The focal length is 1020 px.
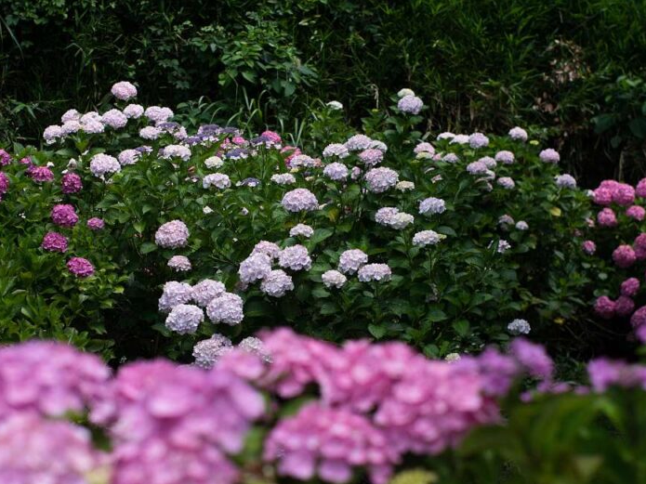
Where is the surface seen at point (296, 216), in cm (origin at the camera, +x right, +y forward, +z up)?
(-11, 413, 10)

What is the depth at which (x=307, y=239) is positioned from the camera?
393cm

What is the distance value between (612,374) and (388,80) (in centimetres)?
683

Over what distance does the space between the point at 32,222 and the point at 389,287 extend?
1.60 m

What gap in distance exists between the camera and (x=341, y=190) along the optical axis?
4313mm

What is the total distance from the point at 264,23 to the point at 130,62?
3.53ft

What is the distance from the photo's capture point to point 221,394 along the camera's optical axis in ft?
3.35

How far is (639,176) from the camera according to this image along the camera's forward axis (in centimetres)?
759

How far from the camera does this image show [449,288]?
13.6ft

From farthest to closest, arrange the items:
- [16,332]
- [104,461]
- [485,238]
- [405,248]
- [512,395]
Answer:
[485,238] > [405,248] > [16,332] > [512,395] > [104,461]

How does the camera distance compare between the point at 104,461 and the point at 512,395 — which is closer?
the point at 104,461

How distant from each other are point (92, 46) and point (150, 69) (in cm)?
46

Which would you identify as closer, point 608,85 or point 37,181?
point 37,181

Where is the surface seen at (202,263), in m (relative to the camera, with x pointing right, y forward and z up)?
(-0.47, 3.96, -0.08)

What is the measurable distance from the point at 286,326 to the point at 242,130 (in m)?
3.23

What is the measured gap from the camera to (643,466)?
4.07 feet

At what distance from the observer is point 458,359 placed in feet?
12.3

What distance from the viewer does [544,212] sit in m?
5.25

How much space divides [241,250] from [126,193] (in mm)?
644

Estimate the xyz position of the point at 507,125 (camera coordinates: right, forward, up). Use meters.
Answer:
(1.35, 7.62, 0.85)

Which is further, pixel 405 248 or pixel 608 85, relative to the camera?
pixel 608 85

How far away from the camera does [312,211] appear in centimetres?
415

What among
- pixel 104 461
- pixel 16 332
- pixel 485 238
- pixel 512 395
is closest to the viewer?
pixel 104 461
